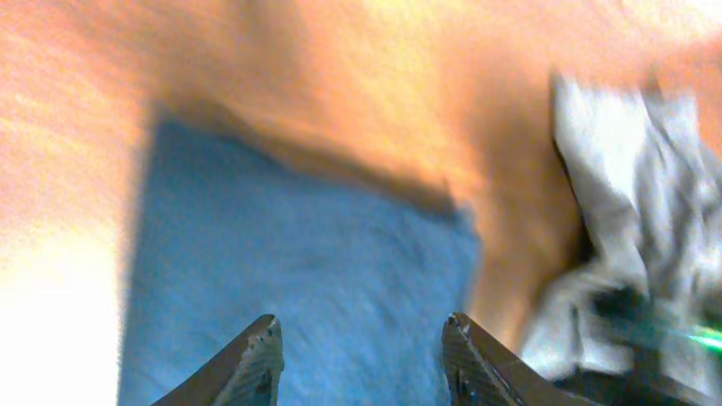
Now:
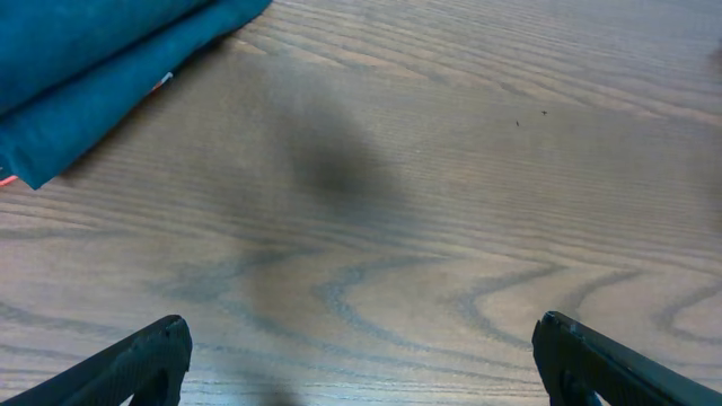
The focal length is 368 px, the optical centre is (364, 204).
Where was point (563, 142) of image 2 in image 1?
[322, 245]
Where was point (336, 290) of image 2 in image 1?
out of view
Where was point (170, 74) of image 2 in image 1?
out of view
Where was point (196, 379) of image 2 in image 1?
out of view
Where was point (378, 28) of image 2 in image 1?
out of view
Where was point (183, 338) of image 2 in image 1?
on the gripper
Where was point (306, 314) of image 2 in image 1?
out of view
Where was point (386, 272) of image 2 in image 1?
out of view
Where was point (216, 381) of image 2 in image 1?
out of view
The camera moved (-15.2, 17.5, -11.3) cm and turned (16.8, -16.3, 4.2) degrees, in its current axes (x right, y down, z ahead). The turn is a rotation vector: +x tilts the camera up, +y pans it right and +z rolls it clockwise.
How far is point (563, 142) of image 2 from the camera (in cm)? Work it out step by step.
Match in image 1: (322, 245)
Lens distortion: small
With the camera's turn undone = (322, 245) rotated by (-16.8, 16.3, -4.2) degrees = (437, 362)
Parallax in y = 362 - 142 = 220 px
Pixels from centre = 362 - 204 = 158 px
Depth = (focal length * move down - pixels from centre * move ahead) / parallax = (368 * 17.5 - 158 * (-11.3)) / 220 = (6440 - (-1785.4)) / 220 = 8225.4 / 220 = 37.4 cm
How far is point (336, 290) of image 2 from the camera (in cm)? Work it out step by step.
Match in image 1: out of view, so can't triangulate
Depth ~ 28.4 cm
